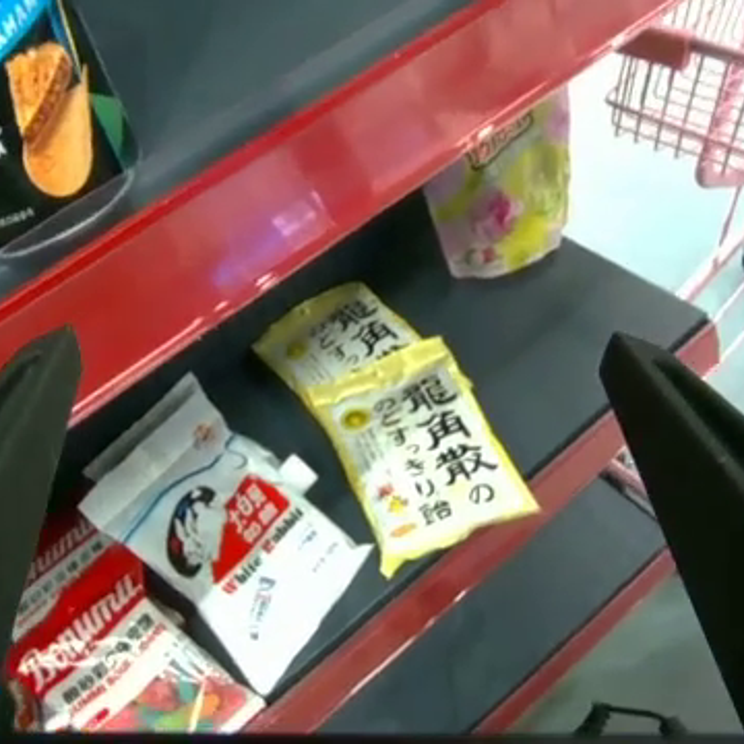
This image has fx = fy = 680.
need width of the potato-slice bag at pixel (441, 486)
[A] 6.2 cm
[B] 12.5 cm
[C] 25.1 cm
[B]
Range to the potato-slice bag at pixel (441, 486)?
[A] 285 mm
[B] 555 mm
[B]
